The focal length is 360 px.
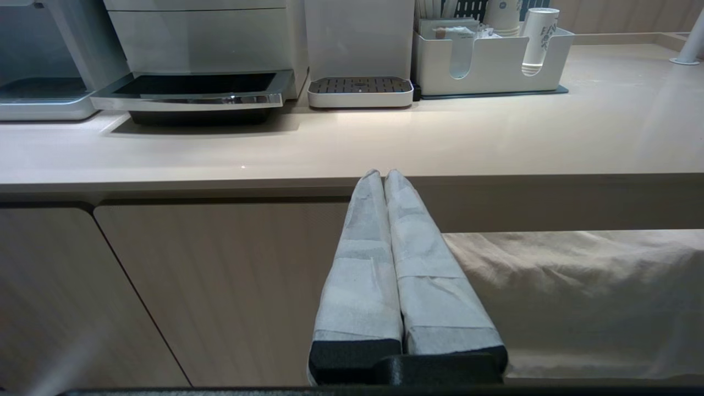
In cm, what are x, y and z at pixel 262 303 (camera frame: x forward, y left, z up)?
(59.2, 14.7, -16.6)

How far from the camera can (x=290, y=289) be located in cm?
56.9

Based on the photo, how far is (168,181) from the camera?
0.454 metres

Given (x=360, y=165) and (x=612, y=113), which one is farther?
(x=612, y=113)

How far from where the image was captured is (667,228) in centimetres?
50.8

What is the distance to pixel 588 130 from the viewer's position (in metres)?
0.553

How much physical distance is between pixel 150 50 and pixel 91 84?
0.422 ft

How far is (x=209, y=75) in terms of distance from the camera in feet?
2.019

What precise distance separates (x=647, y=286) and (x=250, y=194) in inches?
31.81

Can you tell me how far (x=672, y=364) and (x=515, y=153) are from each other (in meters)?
0.656

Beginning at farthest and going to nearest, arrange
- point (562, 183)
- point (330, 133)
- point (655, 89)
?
point (655, 89) > point (330, 133) > point (562, 183)

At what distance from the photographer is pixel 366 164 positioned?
1.566 feet

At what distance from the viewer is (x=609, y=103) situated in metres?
0.645

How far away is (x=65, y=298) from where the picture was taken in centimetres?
59.9

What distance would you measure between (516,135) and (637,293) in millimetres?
490

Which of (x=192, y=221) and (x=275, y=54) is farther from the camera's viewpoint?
(x=275, y=54)

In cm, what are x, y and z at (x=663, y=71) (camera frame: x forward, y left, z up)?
(79.1, -69.2, 29.2)

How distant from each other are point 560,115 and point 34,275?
89.6cm

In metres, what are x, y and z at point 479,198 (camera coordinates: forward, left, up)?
(0.475, -0.170, 0.006)

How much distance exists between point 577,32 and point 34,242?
4.273ft

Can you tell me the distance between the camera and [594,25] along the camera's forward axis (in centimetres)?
98.2

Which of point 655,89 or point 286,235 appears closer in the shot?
point 286,235

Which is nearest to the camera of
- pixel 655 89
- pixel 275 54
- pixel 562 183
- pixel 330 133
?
pixel 562 183
